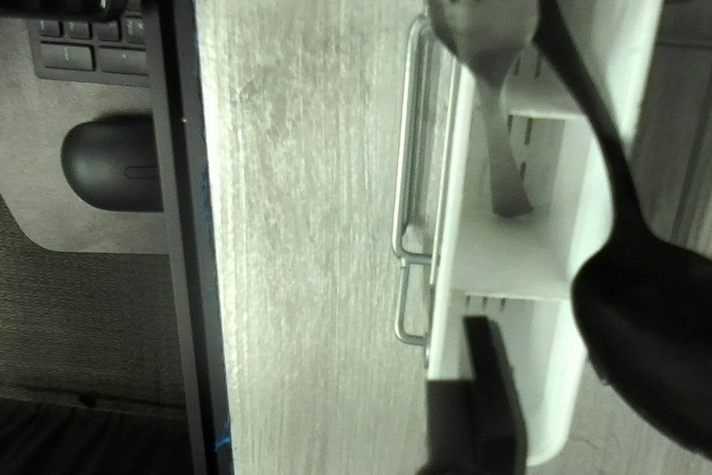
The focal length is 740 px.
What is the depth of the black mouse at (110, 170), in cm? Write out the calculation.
True size ~ 6.3 cm
Edge pixels: (106, 117), (113, 210)
Apparent size = sqrt((113 - 106)**2 + (210 - 117)**2) = 93 px
Distance from the camera = focal length * true size / apparent size = 740 * 6.3 / 93 = 50.1 cm
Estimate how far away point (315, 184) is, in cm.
29.5
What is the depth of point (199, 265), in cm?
31.2
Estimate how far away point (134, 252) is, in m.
0.55
